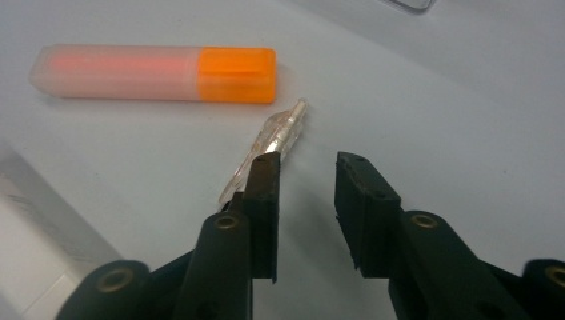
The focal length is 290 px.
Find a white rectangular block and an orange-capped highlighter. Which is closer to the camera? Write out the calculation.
White rectangular block: at (25, 246), depth ≈ 9.4 cm
Orange-capped highlighter: at (153, 74), depth ≈ 13.3 cm
Comparison: 9.4 < 13.3
Closer to the camera: white rectangular block
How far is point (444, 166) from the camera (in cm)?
12.9
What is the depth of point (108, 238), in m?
0.12
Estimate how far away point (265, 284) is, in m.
0.11
